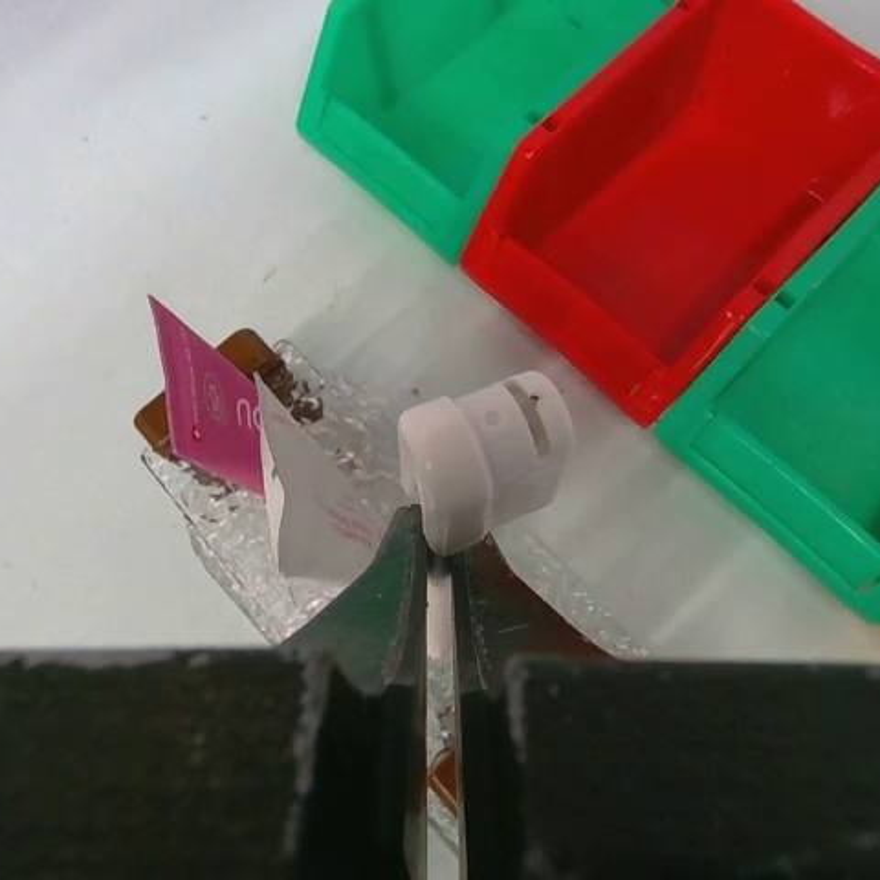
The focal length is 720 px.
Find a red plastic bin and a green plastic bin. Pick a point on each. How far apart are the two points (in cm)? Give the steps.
Red plastic bin: pixel (649, 215), depth ≈ 38.4 cm
Green plastic bin: pixel (857, 420), depth ≈ 34.6 cm
Difference across the image ≈ 14.4 cm
Depth difference = 38.4 - 34.6 = 3.8 cm
Total distance = sqrt(difference across the image^2 + depth difference^2) = sqrt(14.4^2 + 3.8^2) = 14.9 cm
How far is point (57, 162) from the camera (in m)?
0.421
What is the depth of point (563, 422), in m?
0.120
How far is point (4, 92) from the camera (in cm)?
44.0
